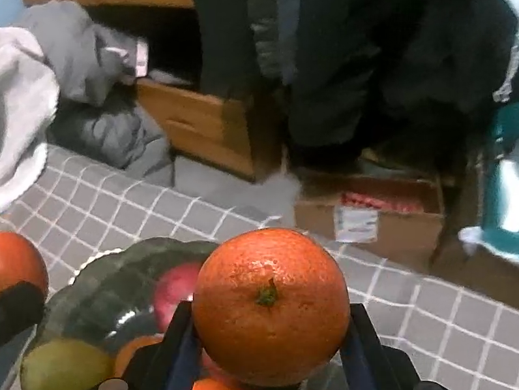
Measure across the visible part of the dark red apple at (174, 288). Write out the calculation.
Actual span: about 5.4 cm
Edges: (155, 313), (197, 261)
Span in the image = sqrt((197 - 155)^2 + (313 - 261)^2) = 67 px
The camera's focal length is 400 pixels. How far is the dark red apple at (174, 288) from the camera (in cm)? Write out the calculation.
Distance = focal length * actual span / span in the image = 400 * 5.4 / 67 = 32.2 cm
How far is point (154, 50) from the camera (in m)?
0.957
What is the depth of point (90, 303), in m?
0.340
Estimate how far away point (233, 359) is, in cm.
9.4
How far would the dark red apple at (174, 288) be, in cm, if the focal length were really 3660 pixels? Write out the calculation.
Distance = focal length * actual span / span in the image = 3660 * 5.4 / 67 = 295.0 cm
